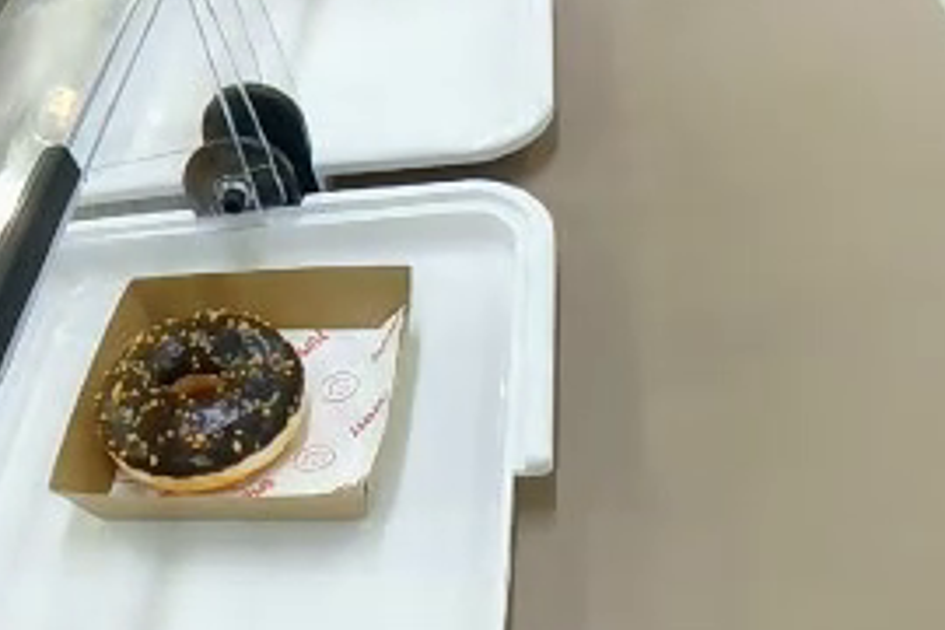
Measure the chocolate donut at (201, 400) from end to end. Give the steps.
Physical size ≈ 9.0 cm
Edge pixels: (99, 402), (302, 402)
Apparent size = 302 − 99 = 203 px
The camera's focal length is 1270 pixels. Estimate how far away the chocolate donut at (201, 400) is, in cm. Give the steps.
Distance from the camera = focal length × physical size ÷ apparent size = 1270 × 9.0 ÷ 203 = 56.3 cm
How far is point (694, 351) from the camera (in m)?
0.544
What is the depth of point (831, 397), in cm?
51.0
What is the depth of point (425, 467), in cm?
52.3
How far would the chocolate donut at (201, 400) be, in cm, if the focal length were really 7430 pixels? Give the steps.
Distance from the camera = focal length × physical size ÷ apparent size = 7430 × 9.0 ÷ 203 = 329.4 cm
